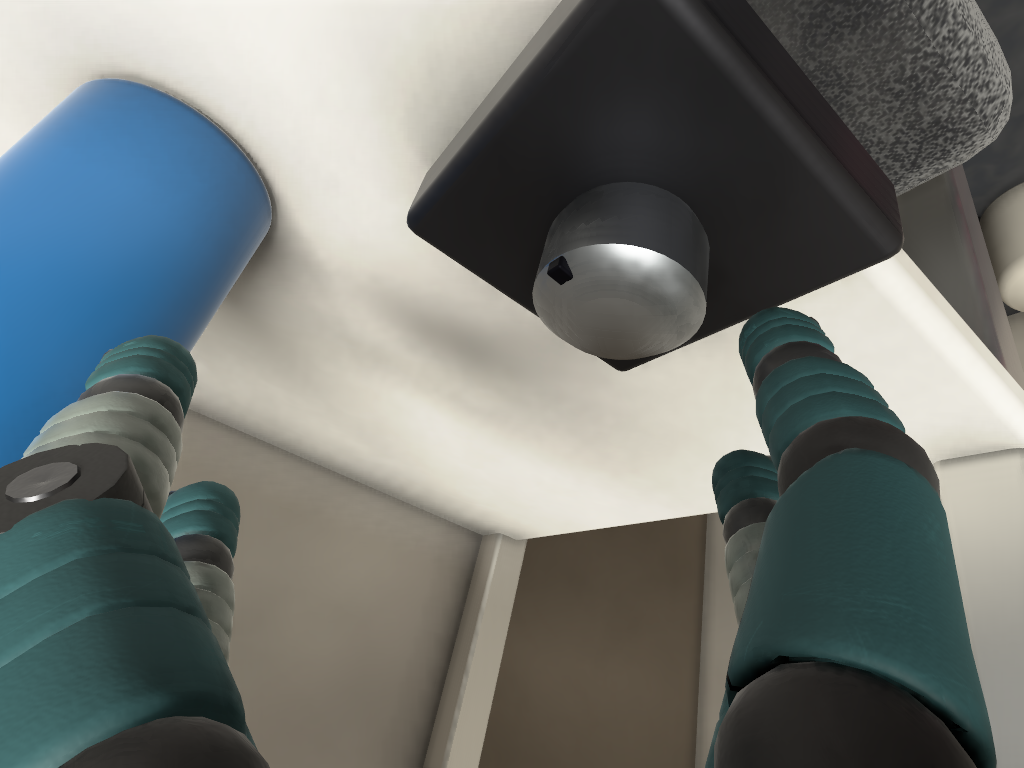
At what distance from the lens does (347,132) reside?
0.178 metres

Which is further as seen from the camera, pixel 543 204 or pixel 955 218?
pixel 955 218

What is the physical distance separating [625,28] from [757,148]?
39mm

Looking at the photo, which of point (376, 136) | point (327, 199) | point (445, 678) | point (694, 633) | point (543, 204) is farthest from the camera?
point (694, 633)

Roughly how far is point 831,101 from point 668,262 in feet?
0.718

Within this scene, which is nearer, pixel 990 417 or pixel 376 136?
pixel 376 136

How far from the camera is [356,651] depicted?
18.02 inches

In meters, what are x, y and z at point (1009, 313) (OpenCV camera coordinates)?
(1.125, -0.159, 1.239)

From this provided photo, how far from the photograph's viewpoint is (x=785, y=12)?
24.2 cm

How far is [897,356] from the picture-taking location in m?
0.207

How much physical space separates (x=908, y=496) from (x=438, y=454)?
1.161 ft

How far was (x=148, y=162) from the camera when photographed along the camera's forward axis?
0.166m

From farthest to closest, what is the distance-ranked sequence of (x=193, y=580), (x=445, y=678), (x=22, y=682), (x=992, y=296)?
(x=445, y=678)
(x=992, y=296)
(x=193, y=580)
(x=22, y=682)

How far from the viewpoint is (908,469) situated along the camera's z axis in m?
0.066

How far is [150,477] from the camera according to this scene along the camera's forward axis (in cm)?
7.7

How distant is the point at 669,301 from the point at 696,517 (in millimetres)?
1626

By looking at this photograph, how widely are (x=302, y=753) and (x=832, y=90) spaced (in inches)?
21.46

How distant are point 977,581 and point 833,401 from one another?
0.720ft

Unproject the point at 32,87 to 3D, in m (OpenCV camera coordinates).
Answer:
(-0.168, -0.104, 0.192)

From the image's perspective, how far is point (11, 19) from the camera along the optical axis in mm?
171

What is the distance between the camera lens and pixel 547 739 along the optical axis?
1123 millimetres

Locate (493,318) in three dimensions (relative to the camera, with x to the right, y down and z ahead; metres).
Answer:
(-0.008, -0.029, 0.245)

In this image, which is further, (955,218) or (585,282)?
(955,218)
